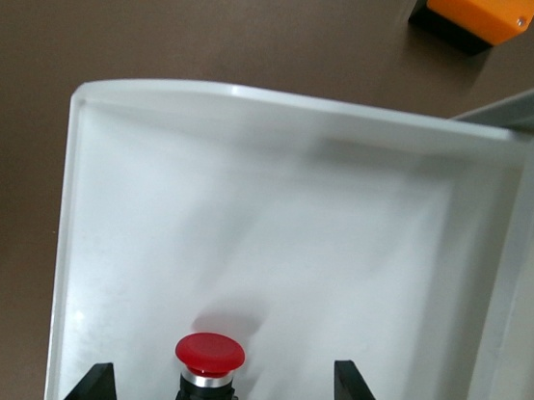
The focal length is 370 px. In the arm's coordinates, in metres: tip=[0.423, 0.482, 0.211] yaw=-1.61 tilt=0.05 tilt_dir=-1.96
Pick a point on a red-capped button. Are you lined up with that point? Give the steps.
Red-capped button: at (209, 354)
Going straight down, the gripper lands at: (225, 317)
Gap right in the picture ~ -0.008 m
Gap up in the picture ~ -0.009 m
Picture right, in the arm's axes = (cos(yaw), sin(yaw)) = (cos(-1.61), sin(-1.61)) = (-0.039, -0.999)
Picture up, in the arm's axes = (-sin(yaw), cos(yaw)) = (0.999, -0.039)
Move = gap right * picture right + gap up * picture up = -0.008 * (-0.039, -0.999) + (-0.009) * (0.999, -0.039) = (-0.009, 0.008) m
New position = tip + move = (0.423, 0.482) + (-0.009, 0.008) = (0.414, 0.490) m
Distance to move = sqrt((-0.009)**2 + 0.008**2) = 0.012 m
Lined up (within 0.02 m)? 0.012 < 0.02, so yes
